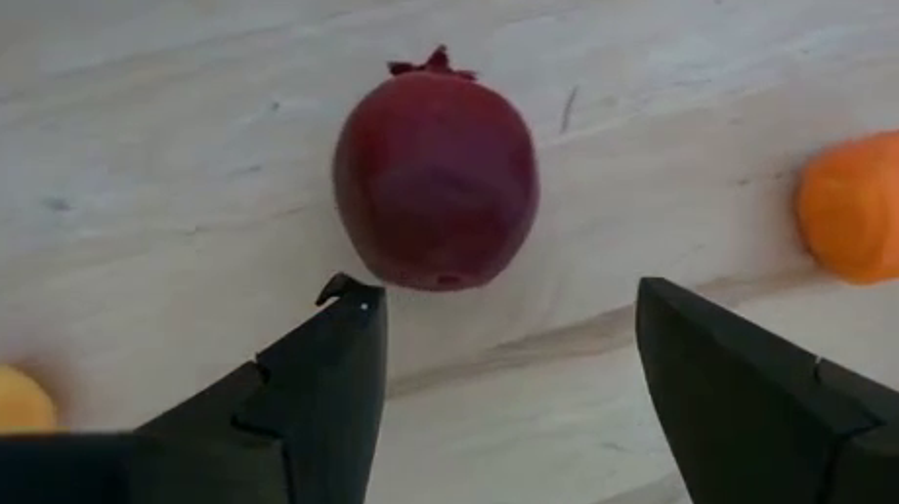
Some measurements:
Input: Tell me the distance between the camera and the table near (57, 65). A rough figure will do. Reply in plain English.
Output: 155 millimeters, roughly.
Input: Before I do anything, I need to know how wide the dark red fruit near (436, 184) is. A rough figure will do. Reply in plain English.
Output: The dark red fruit near (436, 184): about 46 millimeters.
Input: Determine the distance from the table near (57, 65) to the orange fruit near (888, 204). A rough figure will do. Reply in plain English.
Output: Approximately 208 millimeters.
